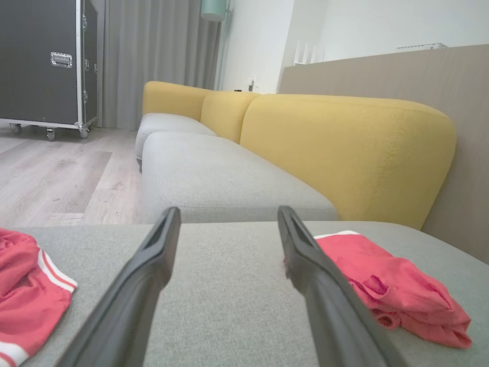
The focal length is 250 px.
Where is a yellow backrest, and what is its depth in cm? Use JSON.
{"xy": [366, 147], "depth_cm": 75.4}
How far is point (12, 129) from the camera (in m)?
2.228
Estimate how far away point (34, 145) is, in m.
1.973
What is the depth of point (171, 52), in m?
3.157
